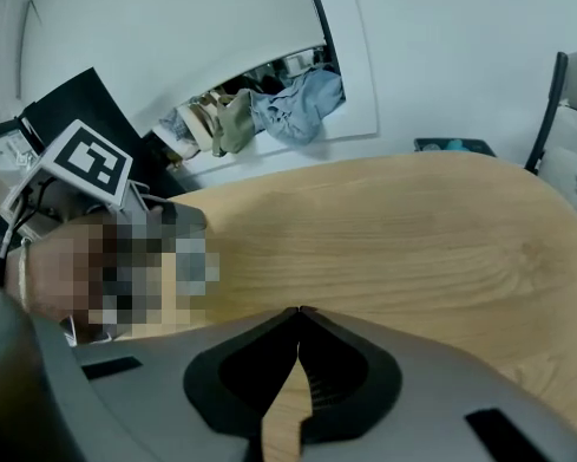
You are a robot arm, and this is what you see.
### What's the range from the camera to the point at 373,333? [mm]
Around 74 mm

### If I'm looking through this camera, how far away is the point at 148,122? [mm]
Around 907 mm

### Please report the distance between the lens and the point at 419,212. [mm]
Around 163 mm

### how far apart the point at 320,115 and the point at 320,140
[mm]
Around 101 mm

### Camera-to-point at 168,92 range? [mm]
Around 729 mm

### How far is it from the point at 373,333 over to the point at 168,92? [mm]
Around 1259 mm

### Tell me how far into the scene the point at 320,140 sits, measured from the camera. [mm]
Around 629 mm

